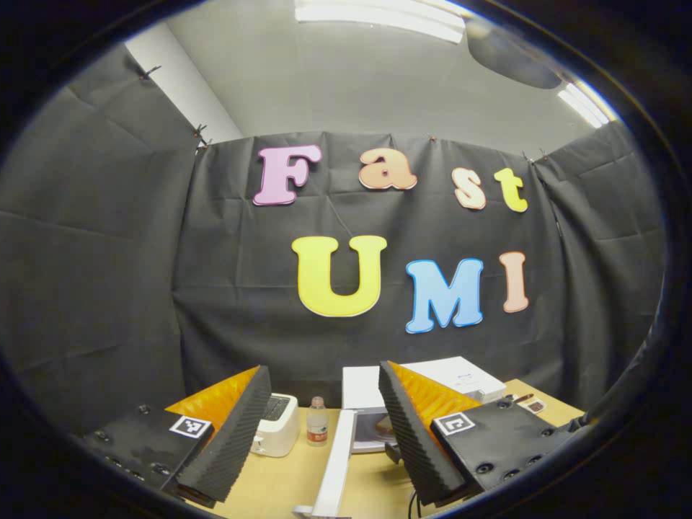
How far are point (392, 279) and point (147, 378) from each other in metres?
1.031

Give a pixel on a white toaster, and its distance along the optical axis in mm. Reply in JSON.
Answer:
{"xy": [277, 432], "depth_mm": 398}

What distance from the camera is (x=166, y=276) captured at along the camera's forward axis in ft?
2.330

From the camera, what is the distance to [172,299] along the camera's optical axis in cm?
72.3

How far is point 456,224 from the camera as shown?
0.941 metres

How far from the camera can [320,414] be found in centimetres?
50.9

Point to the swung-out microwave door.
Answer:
(334,469)

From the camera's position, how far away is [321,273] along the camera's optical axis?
83.9 centimetres

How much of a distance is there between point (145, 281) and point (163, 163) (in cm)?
58.9

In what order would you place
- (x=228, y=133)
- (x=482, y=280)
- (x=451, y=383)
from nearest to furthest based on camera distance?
(x=451, y=383)
(x=482, y=280)
(x=228, y=133)

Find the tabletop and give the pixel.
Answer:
(287,483)

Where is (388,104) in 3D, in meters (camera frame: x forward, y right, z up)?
(1.885, 0.504, 1.843)

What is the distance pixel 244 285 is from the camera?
0.797 meters

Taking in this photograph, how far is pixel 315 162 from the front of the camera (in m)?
1.010

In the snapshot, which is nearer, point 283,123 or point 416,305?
point 416,305

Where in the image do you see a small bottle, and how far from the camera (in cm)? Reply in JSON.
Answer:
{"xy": [316, 422], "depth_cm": 49.4}

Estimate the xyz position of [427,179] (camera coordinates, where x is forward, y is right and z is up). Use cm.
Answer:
(100.0, 39.6, 43.0)

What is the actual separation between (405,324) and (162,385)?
0.990 m

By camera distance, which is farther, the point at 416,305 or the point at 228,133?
the point at 228,133

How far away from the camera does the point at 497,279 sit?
2.905 ft

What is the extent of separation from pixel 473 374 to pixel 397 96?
2.579 m
